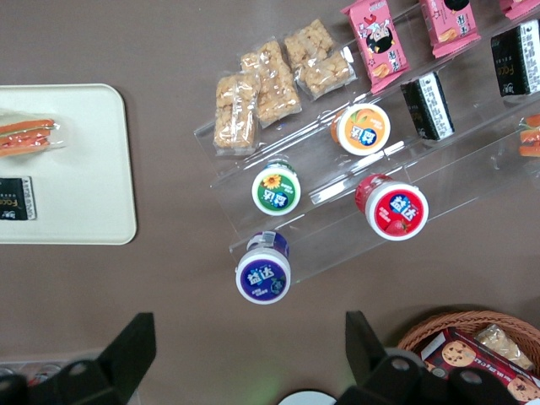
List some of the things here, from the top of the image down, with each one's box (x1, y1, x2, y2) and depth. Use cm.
pink snack package: [342, 0, 408, 94]; 41.8 cm
pink snack package: [419, 0, 481, 58]; 41.0 cm
clear plastic shelf: [194, 0, 526, 181]; 51.0 cm
black box: [491, 20, 540, 97]; 35.0 cm
clear plastic shelf: [212, 35, 539, 240]; 52.3 cm
black box: [401, 73, 454, 140]; 35.9 cm
white tray: [0, 84, 137, 245]; 55.3 cm
orange lidded jar: [331, 104, 391, 156]; 34.3 cm
clear plastic shelf: [230, 132, 540, 283]; 54.8 cm
black box: [0, 176, 36, 220]; 53.5 cm
blue lidded jar: [236, 231, 291, 305]; 31.8 cm
wicker basket: [398, 310, 540, 375]; 52.1 cm
red cookie box: [419, 327, 540, 405]; 48.9 cm

